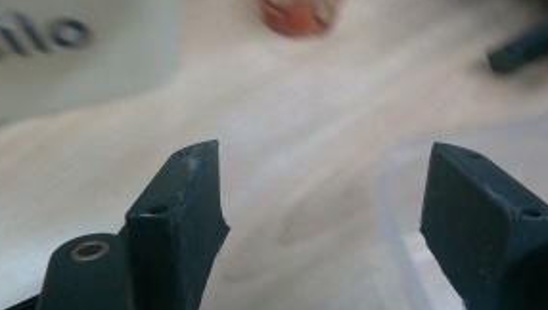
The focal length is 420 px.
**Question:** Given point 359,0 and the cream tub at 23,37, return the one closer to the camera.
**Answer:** The cream tub at 23,37 is nearer.

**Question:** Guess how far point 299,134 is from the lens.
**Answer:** 21.5 cm.

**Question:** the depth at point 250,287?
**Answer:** The camera is 17.2 cm from point 250,287.

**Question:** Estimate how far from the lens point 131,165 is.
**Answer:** 19.6 cm from the camera.

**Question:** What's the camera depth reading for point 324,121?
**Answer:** Its depth is about 22.1 cm.

